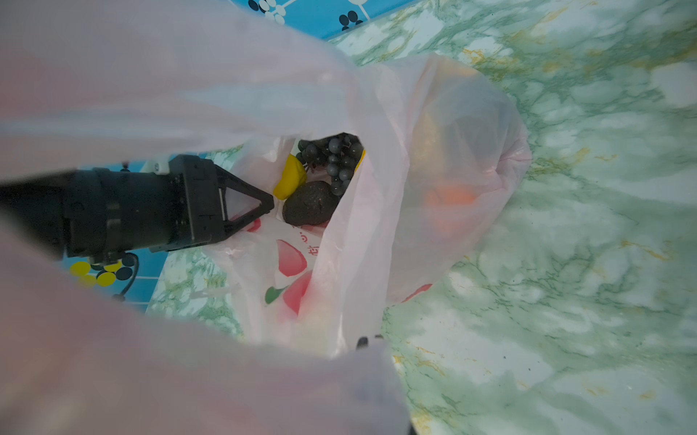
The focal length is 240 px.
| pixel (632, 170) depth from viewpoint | 0.20 m. |
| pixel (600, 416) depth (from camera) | 0.17 m. |
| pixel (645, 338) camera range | 0.17 m. |
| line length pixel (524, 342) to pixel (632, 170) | 0.16 m. |
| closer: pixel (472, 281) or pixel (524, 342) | Pixel (524, 342). |
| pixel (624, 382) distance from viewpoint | 0.17 m. |
